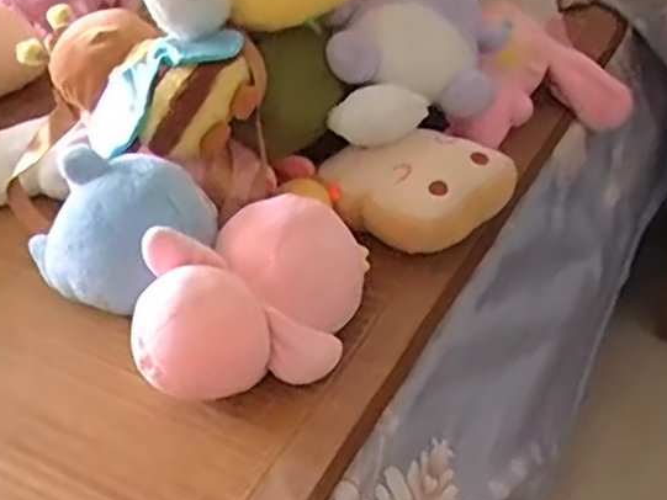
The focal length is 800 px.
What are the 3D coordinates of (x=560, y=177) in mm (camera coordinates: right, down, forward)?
(277, -88, 981)

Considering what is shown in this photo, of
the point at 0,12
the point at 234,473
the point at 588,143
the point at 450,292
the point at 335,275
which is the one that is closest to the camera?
the point at 234,473

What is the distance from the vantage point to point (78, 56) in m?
0.802

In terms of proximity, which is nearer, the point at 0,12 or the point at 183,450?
the point at 183,450

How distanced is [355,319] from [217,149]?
0.695ft

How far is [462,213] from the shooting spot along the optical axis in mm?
762

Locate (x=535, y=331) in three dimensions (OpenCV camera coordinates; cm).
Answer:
(22.0, 9.0, 87.3)

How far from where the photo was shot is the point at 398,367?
711 mm

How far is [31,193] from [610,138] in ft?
2.305

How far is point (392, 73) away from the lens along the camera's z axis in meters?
0.831

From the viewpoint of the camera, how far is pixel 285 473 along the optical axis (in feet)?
2.067

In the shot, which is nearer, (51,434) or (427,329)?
(51,434)

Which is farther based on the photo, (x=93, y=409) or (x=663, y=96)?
(x=663, y=96)

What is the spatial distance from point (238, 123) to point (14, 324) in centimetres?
29.3

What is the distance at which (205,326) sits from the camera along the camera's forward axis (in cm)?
63.8

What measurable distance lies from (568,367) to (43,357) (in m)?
0.556

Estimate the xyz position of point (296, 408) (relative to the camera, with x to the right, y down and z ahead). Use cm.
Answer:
(-3.2, 13.5, 68.1)

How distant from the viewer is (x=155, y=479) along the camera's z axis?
0.631 metres

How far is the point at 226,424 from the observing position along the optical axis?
2.193 ft

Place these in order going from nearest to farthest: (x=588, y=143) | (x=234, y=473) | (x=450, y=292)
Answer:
(x=234, y=473) → (x=450, y=292) → (x=588, y=143)

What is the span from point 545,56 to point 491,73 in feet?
0.359

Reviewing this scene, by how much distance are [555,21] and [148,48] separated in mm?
561

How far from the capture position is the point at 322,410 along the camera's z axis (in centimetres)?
68.1
